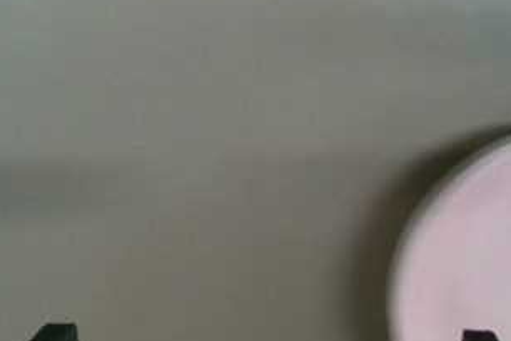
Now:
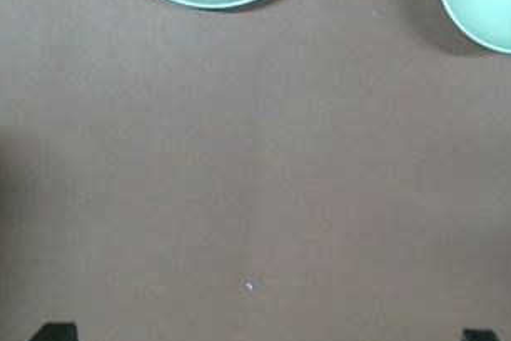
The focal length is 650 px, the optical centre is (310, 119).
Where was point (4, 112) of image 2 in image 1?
out of view
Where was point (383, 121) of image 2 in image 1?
out of view
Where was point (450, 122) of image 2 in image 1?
[93, 81]
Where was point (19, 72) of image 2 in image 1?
out of view
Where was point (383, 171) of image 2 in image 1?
out of view
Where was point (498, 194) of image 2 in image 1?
[186, 185]
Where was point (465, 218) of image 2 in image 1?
[139, 226]
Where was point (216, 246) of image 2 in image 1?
out of view
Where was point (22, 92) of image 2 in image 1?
out of view
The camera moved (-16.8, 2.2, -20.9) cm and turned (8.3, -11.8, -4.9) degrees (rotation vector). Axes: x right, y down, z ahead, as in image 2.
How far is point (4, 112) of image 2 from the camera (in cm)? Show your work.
Same point in image 1: out of view, so can't triangulate
Depth ≈ 60.3 cm
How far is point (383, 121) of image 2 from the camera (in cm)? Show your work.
Same point in image 1: out of view, so can't triangulate
Depth ≈ 58.1 cm
